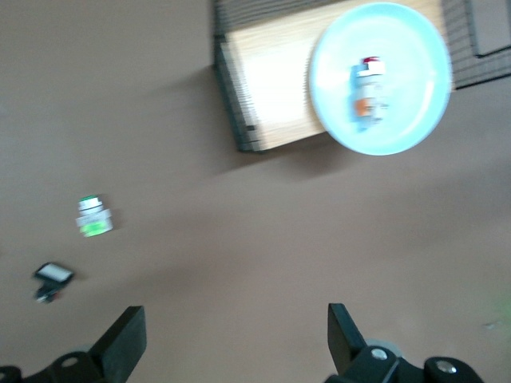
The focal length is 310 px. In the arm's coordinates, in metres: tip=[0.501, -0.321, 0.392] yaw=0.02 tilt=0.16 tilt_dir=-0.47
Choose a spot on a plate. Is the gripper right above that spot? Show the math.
Plate: at (407, 49)
Where the gripper would land: (221, 194)
Offset right in the image ≈ 0.248 m
Offset up in the image ≈ 0.208 m
Image right, in the arm's axes = (cos(yaw), sin(yaw)) = (cos(0.02), sin(0.02)) = (1.000, 0.020)
Image up, in the arm's axes = (-sin(yaw), cos(yaw)) = (-0.020, 1.000)
Move = offset right · image right + offset up · image up = 0.248 · (1.000, 0.020) + 0.208 · (-0.020, 1.000) = (0.244, 0.213) m
Target = tip + move = (0.501, -0.321) + (0.244, 0.213) = (0.745, -0.108) m
Length of the move = √(0.244² + 0.213²) = 0.324 m
Lined up (within 0.02 m)? 0.324 ≥ 0.02, so no
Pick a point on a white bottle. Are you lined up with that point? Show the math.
White bottle: at (369, 90)
Where the gripper would land: (221, 194)
Offset right in the image ≈ 0.185 m
Offset up in the image ≈ 0.151 m
Image right, in the arm's axes = (cos(yaw), sin(yaw)) = (cos(0.02), sin(0.02)) = (1.000, 0.020)
Image up, in the arm's axes = (-sin(yaw), cos(yaw)) = (-0.020, 1.000)
Move = offset right · image right + offset up · image up = 0.185 · (1.000, 0.020) + 0.151 · (-0.020, 1.000) = (0.182, 0.155) m
Target = tip + move = (0.501, -0.321) + (0.182, 0.155) = (0.683, -0.166) m
Length of the move = √(0.182² + 0.155²) = 0.239 m
Lined up (within 0.02 m)? 0.239 ≥ 0.02, so no
